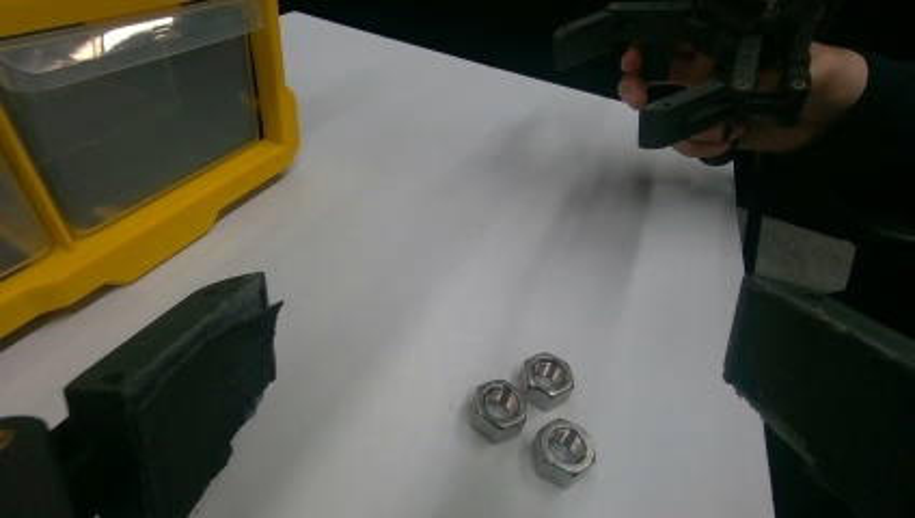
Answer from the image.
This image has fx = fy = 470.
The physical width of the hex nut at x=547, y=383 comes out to 2.2 centimetres.
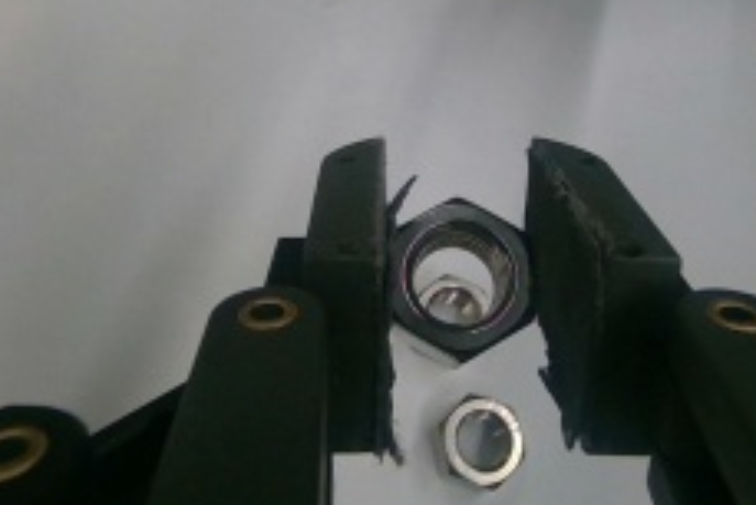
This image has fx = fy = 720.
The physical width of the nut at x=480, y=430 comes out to 2.1 centimetres.
